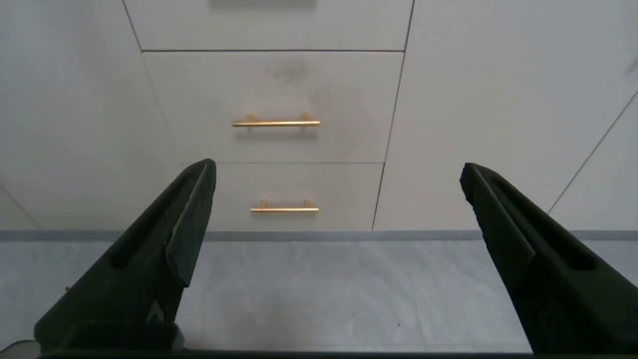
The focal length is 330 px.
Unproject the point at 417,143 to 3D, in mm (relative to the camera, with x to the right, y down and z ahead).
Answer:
(190, -68, 618)

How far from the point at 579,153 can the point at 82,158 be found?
0.994 metres

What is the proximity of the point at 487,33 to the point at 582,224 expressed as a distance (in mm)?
638

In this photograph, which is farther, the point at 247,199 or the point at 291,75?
the point at 247,199

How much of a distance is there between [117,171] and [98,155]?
4.7 cm

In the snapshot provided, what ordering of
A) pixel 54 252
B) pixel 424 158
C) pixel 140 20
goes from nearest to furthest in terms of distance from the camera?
pixel 140 20
pixel 424 158
pixel 54 252

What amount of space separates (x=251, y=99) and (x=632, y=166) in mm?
776

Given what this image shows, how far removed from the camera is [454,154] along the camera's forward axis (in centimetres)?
64.0

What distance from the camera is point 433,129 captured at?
23.43 inches

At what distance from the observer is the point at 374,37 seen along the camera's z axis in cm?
47.8

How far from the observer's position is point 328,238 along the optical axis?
0.884 m

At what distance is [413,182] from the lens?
691 mm

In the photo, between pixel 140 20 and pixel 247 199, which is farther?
pixel 247 199

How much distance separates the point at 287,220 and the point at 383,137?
314 mm

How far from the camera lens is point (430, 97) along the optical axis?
54.9 cm

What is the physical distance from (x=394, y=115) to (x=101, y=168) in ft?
1.939

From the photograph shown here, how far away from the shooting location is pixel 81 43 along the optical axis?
0.481m

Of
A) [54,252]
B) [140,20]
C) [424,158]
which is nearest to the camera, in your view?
[140,20]

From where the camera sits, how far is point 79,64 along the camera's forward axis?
50.4 cm

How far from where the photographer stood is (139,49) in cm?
48.6

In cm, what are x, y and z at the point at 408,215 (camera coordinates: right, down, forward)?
(21.6, 8.8, 77.0)

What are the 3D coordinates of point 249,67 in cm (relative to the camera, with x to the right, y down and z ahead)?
(-10.4, -17.4, 50.7)
